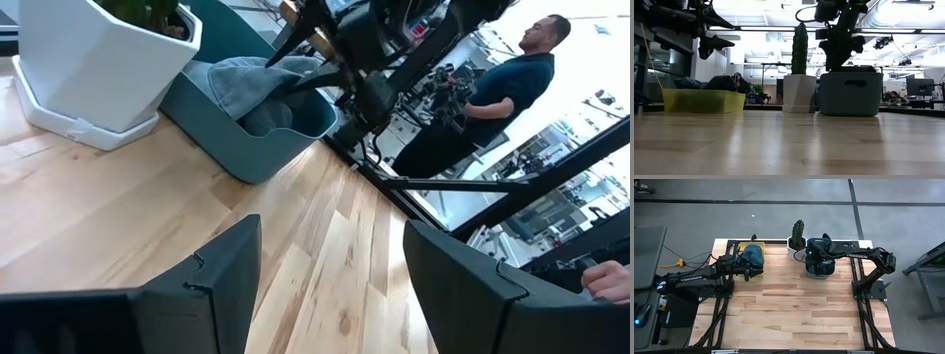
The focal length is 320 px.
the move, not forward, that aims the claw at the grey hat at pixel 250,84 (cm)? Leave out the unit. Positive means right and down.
(-9.9, -3.2)
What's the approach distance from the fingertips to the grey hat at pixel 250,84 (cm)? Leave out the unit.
33.8
